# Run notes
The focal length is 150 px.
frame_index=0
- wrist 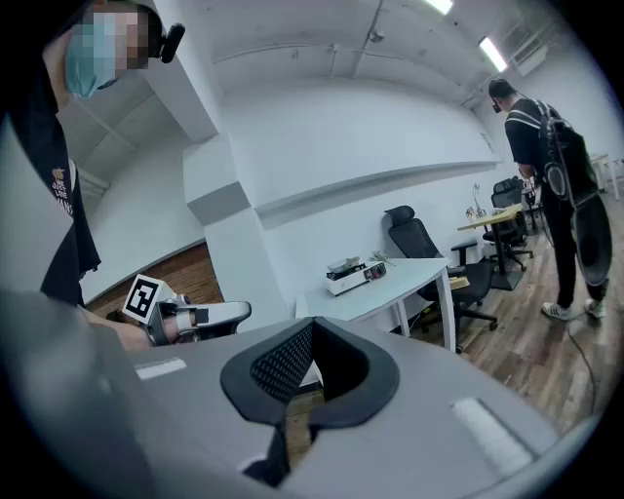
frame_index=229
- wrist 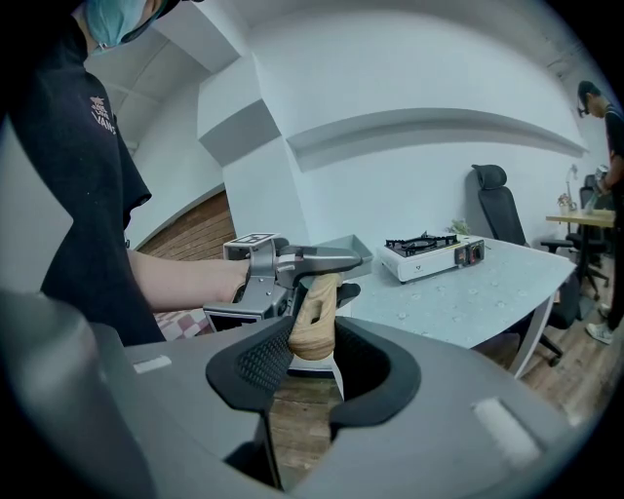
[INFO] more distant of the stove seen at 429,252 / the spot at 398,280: The spot at 398,280
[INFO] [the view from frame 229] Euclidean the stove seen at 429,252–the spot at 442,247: 6.4 cm
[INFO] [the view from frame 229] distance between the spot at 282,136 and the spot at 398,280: 79.5 cm
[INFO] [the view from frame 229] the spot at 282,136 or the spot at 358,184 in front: The spot at 282,136
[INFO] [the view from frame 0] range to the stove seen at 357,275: 74.3 cm
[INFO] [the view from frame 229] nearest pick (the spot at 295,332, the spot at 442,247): The spot at 295,332
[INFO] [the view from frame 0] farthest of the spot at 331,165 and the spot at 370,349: The spot at 331,165
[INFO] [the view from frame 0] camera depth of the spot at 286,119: 109.9 cm
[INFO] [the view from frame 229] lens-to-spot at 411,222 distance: 73.4 cm
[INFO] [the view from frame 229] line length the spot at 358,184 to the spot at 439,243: 51.7 cm
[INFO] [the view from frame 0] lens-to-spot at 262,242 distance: 95.0 cm
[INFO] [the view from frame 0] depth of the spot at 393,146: 119.5 cm
